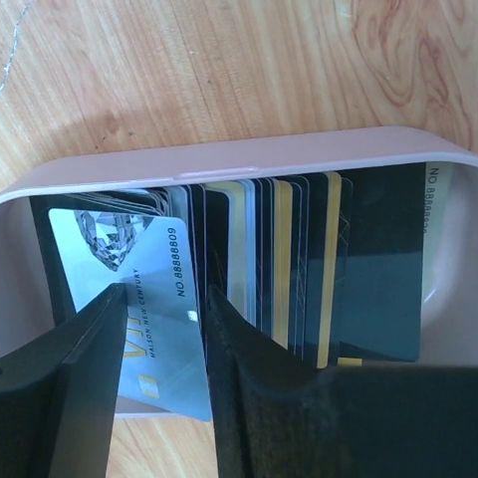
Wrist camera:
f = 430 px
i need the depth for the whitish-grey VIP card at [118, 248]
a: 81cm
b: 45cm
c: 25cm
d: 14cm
d
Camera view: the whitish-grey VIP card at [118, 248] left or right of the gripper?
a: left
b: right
a
